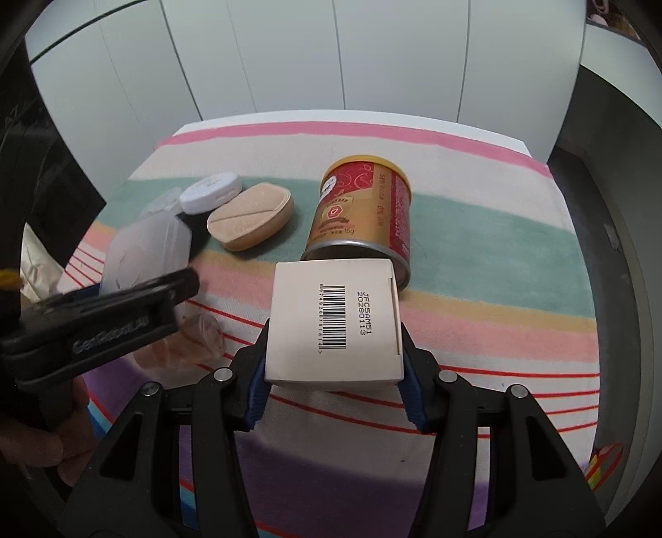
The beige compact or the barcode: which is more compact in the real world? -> The barcode.
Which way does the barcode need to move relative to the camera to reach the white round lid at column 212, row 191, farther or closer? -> Farther.
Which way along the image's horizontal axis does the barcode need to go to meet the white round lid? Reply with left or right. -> Left.
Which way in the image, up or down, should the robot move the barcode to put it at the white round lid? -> Up.
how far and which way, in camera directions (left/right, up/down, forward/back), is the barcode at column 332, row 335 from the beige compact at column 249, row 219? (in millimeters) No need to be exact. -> Right by 54 mm, down by 54 mm, back by 72 mm.
